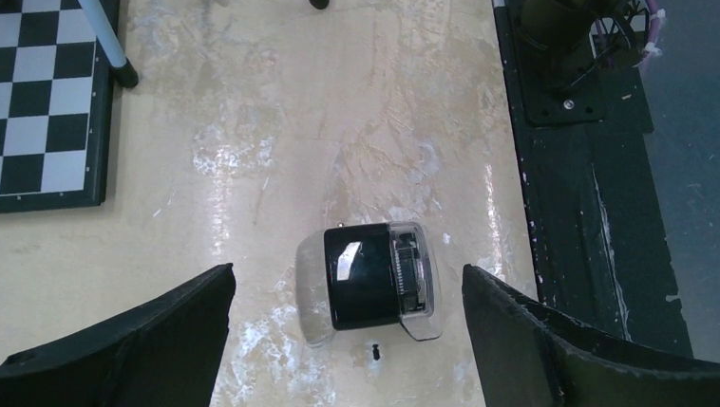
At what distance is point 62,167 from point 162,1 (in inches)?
7.58

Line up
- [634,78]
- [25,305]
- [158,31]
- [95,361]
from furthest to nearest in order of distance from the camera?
1. [158,31]
2. [634,78]
3. [25,305]
4. [95,361]

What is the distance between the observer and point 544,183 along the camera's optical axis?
1.168 ft

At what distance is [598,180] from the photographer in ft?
1.153

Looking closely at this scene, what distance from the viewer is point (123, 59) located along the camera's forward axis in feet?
1.210

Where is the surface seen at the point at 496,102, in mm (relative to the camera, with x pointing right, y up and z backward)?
(128, 94, -379)

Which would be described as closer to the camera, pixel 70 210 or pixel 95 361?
pixel 95 361

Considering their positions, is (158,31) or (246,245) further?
(158,31)

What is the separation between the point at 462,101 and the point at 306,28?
0.169 metres

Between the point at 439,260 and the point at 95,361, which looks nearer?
the point at 95,361

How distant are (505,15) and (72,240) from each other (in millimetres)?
452

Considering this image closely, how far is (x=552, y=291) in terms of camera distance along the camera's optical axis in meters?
0.334

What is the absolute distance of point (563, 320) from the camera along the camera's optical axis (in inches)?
3.59

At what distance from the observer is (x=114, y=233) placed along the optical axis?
14.17 inches

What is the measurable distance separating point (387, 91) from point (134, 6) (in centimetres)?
27.1

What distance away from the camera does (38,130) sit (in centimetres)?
36.2

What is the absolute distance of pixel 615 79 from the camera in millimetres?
373

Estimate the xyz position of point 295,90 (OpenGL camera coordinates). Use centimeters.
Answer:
(-6.0, 10.7, -38.8)

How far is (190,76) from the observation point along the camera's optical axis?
39.4 centimetres

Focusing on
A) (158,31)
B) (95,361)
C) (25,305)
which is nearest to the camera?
(95,361)

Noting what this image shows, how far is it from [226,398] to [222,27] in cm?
34.1

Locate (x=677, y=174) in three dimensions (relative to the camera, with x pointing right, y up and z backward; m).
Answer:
(0.280, 0.026, -0.349)

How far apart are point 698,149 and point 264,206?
390 millimetres
